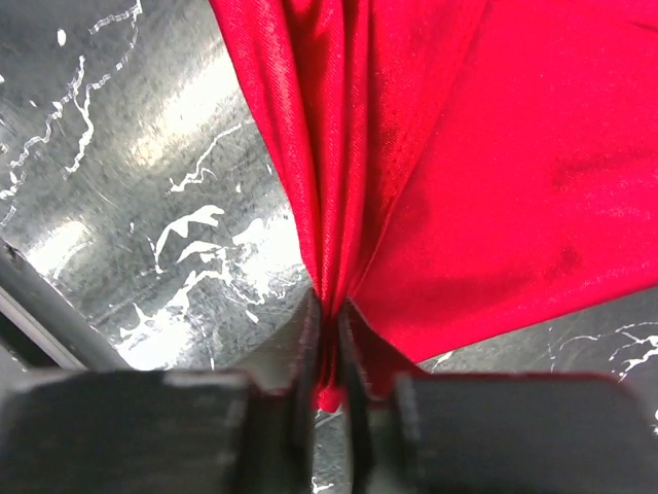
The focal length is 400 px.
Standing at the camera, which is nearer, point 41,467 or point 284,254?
point 41,467

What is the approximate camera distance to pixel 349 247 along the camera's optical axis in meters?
0.131

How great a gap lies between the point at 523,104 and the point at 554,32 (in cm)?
2.1

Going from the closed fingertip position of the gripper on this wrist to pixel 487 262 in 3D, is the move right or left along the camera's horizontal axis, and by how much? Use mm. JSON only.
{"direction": "right", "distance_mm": 56}

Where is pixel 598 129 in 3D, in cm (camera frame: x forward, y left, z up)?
(12.5, -8.3, 3.8)

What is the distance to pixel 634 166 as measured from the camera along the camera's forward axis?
0.126 metres

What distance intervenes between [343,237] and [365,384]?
0.221 feet

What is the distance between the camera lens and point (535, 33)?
11.9cm

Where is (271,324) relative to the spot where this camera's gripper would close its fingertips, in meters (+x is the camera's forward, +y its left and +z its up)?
(0.017, 0.024, -0.011)

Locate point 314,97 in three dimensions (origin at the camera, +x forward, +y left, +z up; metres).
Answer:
(0.127, 0.006, 0.049)

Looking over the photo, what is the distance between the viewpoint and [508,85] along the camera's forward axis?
0.408 feet

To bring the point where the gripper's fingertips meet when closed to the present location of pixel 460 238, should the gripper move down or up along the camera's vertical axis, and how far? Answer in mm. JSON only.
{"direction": "up", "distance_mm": 24}

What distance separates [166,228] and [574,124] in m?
0.148

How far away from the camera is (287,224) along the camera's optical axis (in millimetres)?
151

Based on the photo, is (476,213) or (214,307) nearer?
(476,213)

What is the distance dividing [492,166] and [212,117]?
97 millimetres

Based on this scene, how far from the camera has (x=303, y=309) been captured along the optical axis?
0.127 m

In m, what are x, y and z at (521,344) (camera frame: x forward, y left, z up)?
(0.158, -0.074, -0.037)

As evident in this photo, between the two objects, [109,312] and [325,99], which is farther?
[109,312]

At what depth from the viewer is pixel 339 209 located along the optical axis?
0.425 feet

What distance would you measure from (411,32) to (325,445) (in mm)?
170

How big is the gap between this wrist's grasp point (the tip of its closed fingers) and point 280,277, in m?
0.023

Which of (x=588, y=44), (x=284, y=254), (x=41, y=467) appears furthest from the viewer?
(x=284, y=254)

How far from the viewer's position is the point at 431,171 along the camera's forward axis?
5.27 inches

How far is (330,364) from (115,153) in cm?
11.1

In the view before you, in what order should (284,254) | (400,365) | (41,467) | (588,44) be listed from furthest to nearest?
(284,254) → (588,44) → (400,365) → (41,467)

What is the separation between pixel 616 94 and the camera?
122mm
